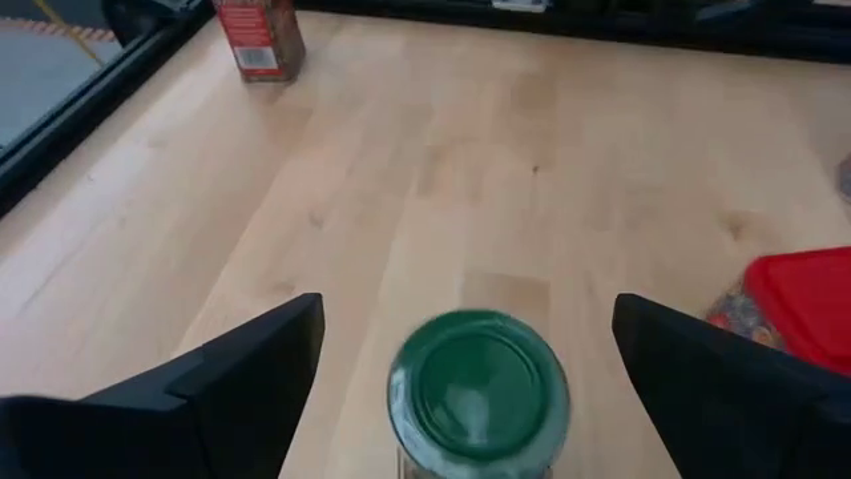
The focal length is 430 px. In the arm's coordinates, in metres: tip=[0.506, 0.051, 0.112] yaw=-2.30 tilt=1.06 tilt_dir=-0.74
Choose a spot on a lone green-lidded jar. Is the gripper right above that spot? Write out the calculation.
Lone green-lidded jar: pixel (480, 390)
Where the gripper would land: (467, 327)
Gap right in the picture ~ 0.003 m
Gap up in the picture ~ -0.016 m
Picture right, in the arm's axes = (cos(yaw), sin(yaw)) = (cos(-2.30), sin(-2.30)) = (-0.666, -0.746)
Picture up, in the arm's axes = (-sin(yaw), cos(yaw)) = (0.746, -0.666)
Move = gap right * picture right + gap up * picture up = 0.003 * (-0.666, -0.746) + (-0.016) * (0.746, -0.666) = (-0.014, 0.008) m
New position = tip + move = (0.506, 0.051) + (-0.014, 0.008) = (0.492, 0.059) m
Length of the move = sqrt((-0.014)**2 + 0.008**2) = 0.016 m
Lined up (within 0.02 m)? 0.016 < 0.02, so yes
